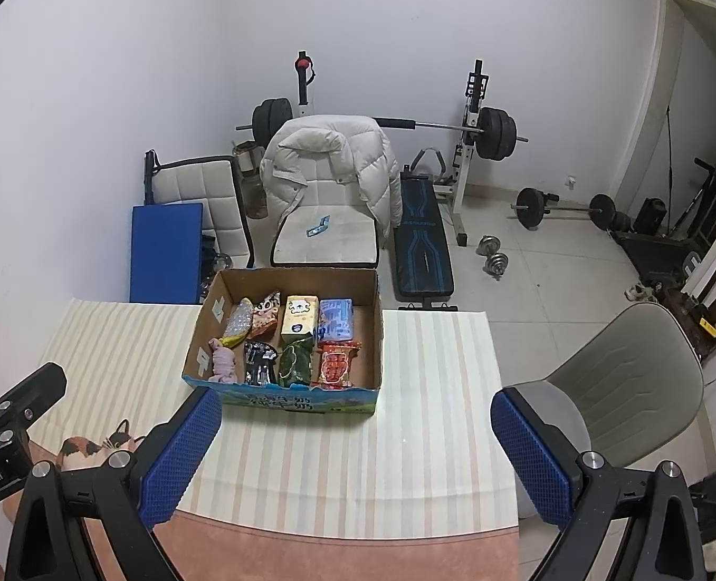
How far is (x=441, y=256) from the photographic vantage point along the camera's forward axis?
1639 millimetres

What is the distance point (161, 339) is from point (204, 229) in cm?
65.9

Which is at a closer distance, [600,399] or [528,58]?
[600,399]

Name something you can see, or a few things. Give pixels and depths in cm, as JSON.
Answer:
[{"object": "grey chair", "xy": [621, 387], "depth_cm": 63.3}, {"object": "open cardboard box", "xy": [377, 318], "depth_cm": 58.6}, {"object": "green packet", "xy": [297, 360], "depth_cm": 55.7}, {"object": "red packet", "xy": [336, 363], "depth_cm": 56.5}, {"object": "striped tablecloth", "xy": [431, 413], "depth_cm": 54.5}, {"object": "barbell bench", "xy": [423, 250], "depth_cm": 165.6}]

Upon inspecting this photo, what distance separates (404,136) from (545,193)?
1.220 metres

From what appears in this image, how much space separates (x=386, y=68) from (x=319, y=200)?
99.3cm

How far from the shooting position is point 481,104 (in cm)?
173.1

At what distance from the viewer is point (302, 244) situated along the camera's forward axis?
1284 millimetres

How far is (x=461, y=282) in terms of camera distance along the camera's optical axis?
1.697 metres

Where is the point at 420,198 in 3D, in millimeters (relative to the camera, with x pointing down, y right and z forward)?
(-548, 370, 1868)

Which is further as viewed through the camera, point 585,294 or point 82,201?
point 585,294

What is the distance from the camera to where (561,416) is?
77.8 cm

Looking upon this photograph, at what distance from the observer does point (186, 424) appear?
0.280ft

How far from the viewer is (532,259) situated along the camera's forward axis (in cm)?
183.6

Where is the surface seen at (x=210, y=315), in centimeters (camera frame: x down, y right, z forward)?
(4.8, -28.7, 59.2)

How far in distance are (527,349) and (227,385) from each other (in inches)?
55.41

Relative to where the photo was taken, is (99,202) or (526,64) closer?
(99,202)

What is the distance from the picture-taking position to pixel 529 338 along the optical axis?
1455 millimetres
